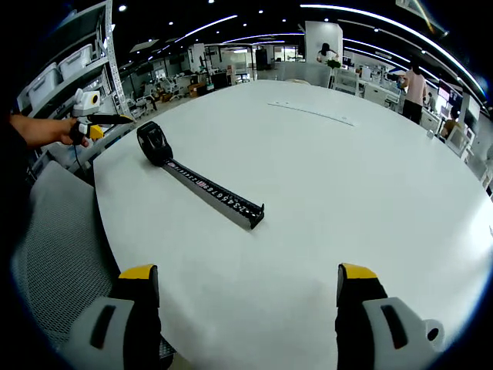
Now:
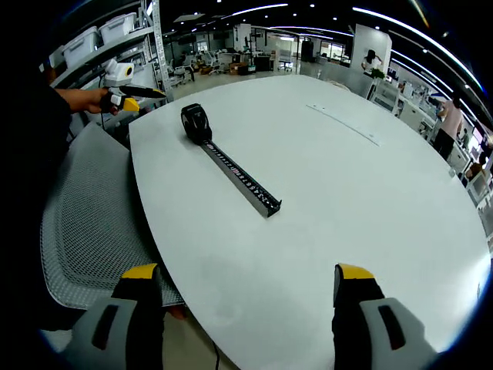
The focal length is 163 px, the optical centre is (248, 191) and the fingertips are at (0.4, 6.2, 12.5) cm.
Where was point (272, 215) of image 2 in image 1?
[256, 225]
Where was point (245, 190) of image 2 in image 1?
[217, 204]
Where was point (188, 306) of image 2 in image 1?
[176, 352]
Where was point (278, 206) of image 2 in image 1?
[261, 213]
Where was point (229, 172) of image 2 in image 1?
[196, 187]
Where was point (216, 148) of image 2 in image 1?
[178, 165]
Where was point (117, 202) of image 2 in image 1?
[83, 243]
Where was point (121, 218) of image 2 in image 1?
[88, 261]
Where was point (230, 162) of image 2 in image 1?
[195, 176]
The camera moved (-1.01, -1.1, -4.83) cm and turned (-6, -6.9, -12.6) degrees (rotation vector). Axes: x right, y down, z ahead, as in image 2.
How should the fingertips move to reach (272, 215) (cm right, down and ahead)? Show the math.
Match in image 1: (256, 225)
Lens distortion: small
Without the rotation = (256, 225) rotated by (6, 6.9, 12.6) degrees = (270, 211)
Parallax in y = 211 - 215 = -4 px, too small to triangulate
Depth by eye ≈ 23.8 cm
Right of the camera = (x - centre x) × depth / focal length = (272 - 248) × 23.8 / 163 = 3.5 cm
Down from the camera = (y - centre y) × depth / focal length = (215 - 191) × 23.8 / 163 = 3.5 cm
From the fingertips = (right, down, depth) - fingertips = (3.5, 3.5, 23.8) - (0.4, 6.2, 12.5) = (3.1, -2.7, 11.3) cm
Between the fingers? no
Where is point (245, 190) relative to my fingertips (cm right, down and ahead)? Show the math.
Match in image 1: (217, 204)
Lens distortion: small
Without the rotation = (217, 204) rotated by (6, 6.9, 12.6) degrees = (237, 182)
Parallax in x = 237 - 245 = -8 px, too small to triangulate
Depth by eye ≈ 26.0 cm
Right of the camera = (x - centre x) × depth / focal length = (245 - 248) × 26.0 / 163 = -0.5 cm
Down from the camera = (y - centre y) × depth / focal length = (190 - 191) × 26.0 / 163 = -0.2 cm
From the fingertips = (right, down, depth) - fingertips = (-0.5, -0.2, 26.0) - (0.4, 6.2, 12.5) = (-0.9, -6.4, 13.5) cm
Between the fingers? no
